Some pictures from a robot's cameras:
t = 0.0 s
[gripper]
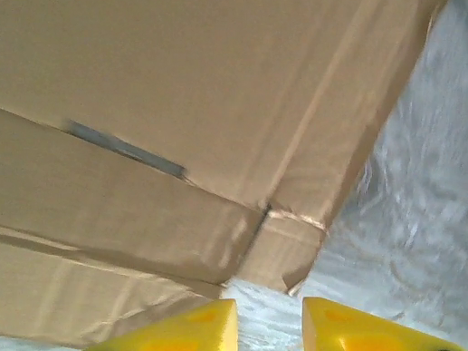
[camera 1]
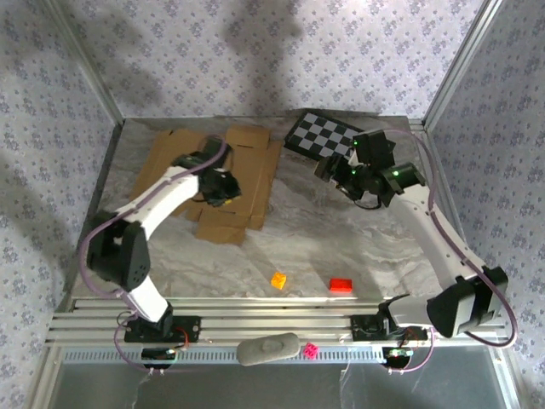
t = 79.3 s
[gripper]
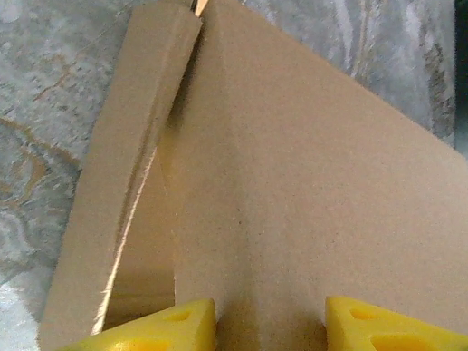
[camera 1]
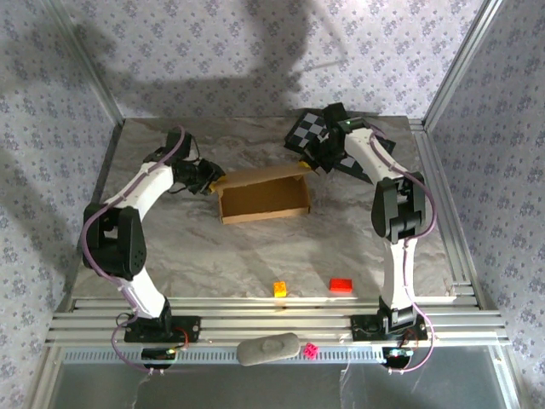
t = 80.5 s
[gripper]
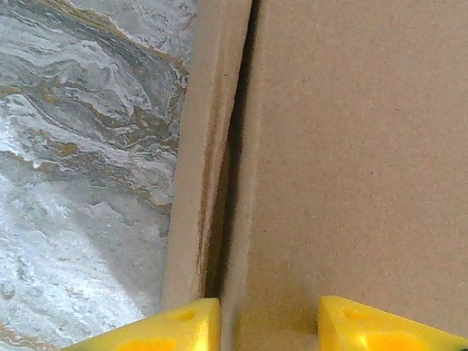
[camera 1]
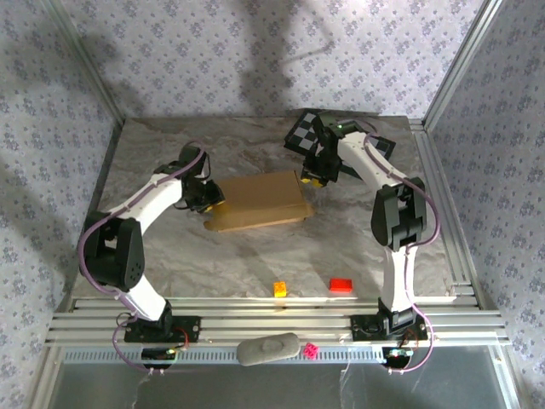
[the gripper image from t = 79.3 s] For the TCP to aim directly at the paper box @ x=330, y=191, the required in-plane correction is 22 millimetres right and 17 millimetres up.
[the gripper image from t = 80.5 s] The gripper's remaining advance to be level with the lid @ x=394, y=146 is 43 millimetres.
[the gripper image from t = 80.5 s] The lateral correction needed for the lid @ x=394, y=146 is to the right.
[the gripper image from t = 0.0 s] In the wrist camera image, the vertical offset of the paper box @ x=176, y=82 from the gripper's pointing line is 41 millimetres up.
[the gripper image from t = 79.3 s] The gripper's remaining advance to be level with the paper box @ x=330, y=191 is 40 millimetres.
